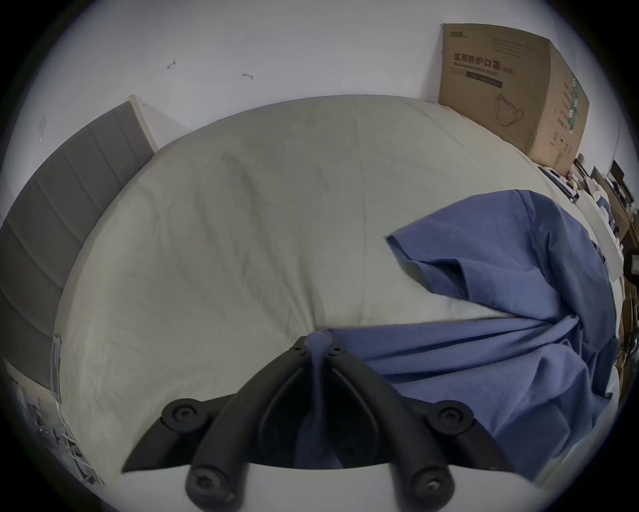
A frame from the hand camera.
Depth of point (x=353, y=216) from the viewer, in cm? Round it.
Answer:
Approximately 17 cm.
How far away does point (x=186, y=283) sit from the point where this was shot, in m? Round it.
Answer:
Approximately 0.14 m.
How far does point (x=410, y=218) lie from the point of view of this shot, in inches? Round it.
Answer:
Approximately 6 in.
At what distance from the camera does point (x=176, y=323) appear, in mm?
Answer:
Approximately 120 mm.
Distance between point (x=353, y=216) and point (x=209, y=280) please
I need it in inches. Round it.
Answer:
Approximately 5 in.
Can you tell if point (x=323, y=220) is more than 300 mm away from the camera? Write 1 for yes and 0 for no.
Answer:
0
